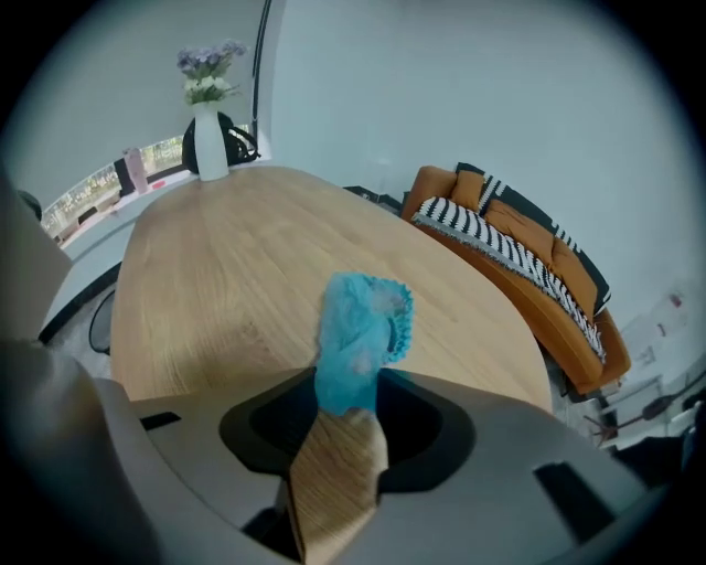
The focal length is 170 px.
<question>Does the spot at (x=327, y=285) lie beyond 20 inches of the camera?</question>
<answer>Nope</answer>
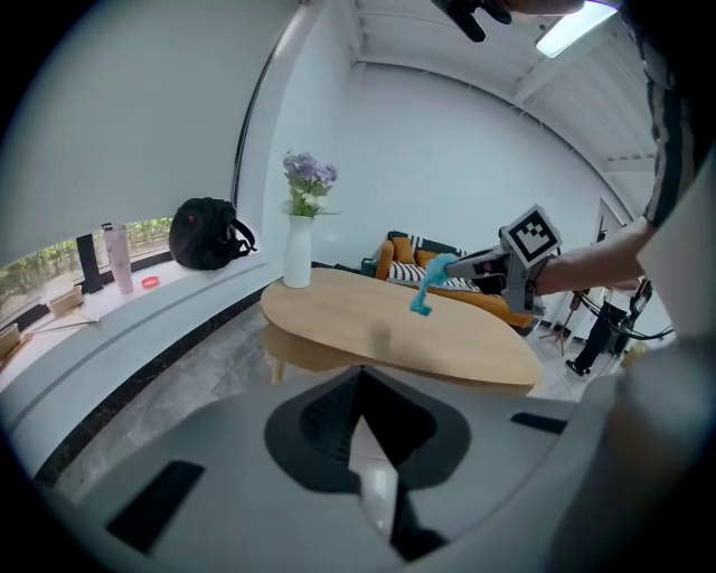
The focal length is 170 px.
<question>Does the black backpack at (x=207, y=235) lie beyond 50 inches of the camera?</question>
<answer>Nope</answer>
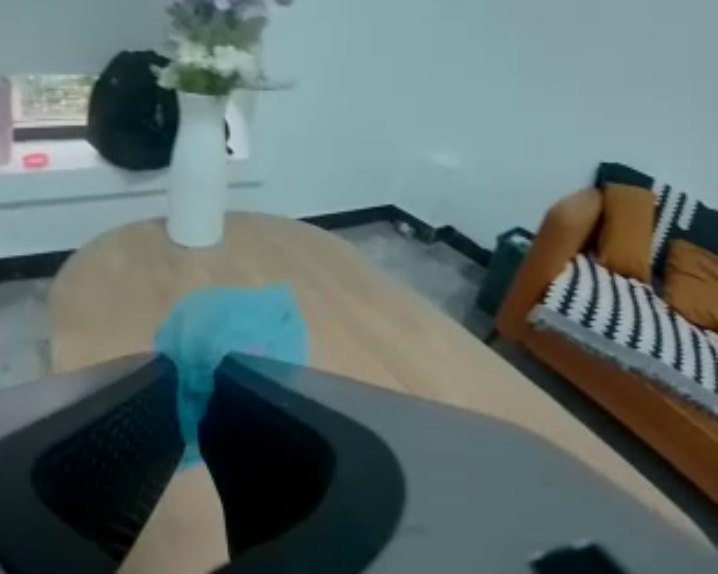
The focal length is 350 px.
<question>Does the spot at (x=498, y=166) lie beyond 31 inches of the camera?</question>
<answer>Yep</answer>
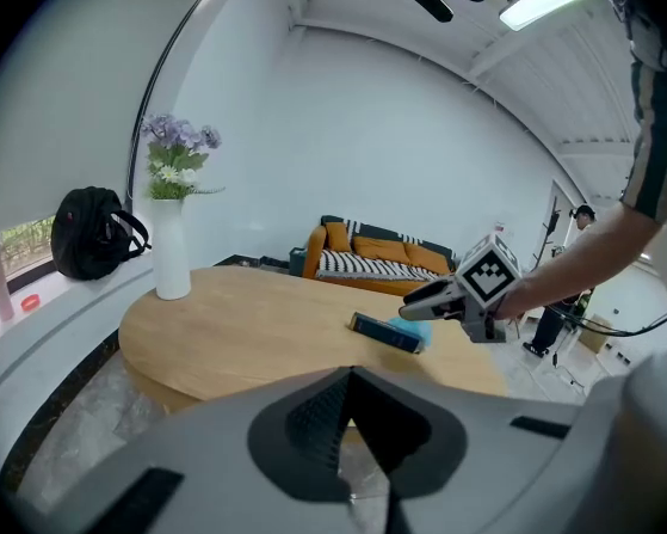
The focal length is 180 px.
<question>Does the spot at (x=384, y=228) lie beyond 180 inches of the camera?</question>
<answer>Nope</answer>
